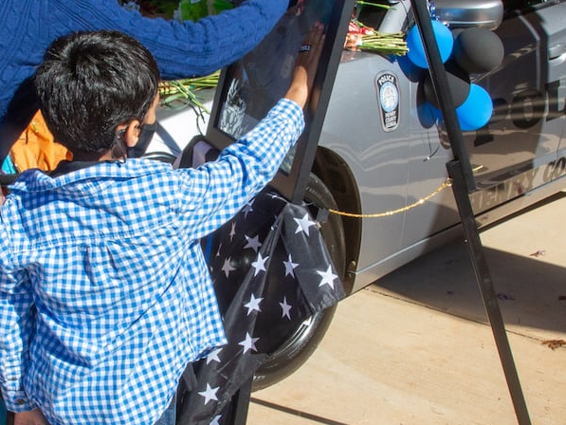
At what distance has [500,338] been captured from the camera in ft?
9.94

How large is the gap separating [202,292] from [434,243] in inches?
95.9

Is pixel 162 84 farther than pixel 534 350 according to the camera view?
No

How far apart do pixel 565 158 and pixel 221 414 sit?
10.5ft

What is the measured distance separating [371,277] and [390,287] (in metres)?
0.87

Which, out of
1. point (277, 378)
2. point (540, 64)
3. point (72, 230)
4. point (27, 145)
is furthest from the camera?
point (540, 64)

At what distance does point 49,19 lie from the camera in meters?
1.98

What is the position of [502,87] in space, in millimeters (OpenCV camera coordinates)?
(949, -543, 4447)

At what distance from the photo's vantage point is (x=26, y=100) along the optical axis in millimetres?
2038

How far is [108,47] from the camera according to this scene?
6.32 ft

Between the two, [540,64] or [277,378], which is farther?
[540,64]

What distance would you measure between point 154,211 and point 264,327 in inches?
29.6

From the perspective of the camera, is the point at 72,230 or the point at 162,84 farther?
the point at 162,84

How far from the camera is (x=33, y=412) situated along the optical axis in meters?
2.15

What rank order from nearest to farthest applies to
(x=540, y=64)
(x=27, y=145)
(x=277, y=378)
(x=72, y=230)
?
(x=72, y=230) → (x=27, y=145) → (x=277, y=378) → (x=540, y=64)

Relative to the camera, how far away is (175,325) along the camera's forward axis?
2108 millimetres

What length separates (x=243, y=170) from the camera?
2.05 meters

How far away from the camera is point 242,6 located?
91.5 inches

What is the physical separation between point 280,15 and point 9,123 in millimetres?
712

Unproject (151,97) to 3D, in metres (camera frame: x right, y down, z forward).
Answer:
(-0.26, -0.23, 1.98)

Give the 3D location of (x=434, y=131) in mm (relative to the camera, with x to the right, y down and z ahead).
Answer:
(624, -336, 4206)

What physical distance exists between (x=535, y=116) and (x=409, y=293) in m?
1.02

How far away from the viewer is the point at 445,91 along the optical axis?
2.73 m
